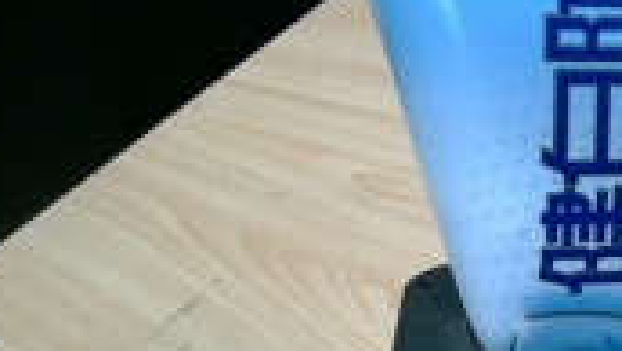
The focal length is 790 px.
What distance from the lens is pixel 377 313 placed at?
11.90 inches

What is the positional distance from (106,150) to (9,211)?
0.185 meters

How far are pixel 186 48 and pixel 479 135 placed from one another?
1444 mm

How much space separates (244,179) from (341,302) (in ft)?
0.393

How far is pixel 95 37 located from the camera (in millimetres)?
1371

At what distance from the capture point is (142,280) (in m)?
0.379

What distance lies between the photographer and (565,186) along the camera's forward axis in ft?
0.241

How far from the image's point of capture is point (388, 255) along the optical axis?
1.071 feet

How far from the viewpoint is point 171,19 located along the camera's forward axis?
1451 millimetres

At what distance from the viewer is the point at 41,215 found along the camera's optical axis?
1.513ft

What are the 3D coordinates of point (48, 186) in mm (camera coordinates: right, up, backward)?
(-403, -24, -1367)

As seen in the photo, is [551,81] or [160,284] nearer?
[551,81]

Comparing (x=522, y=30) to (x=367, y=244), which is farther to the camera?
(x=367, y=244)

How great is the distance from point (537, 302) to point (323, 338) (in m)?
0.232

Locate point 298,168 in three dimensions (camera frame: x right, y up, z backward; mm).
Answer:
(-4, 3, -405)

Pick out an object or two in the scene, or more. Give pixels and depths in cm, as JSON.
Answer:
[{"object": "blue-and-white toothpaste tube", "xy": [584, 77], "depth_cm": 7.2}]

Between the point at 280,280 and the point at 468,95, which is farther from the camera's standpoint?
the point at 280,280

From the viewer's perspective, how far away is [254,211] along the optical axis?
15.35 inches
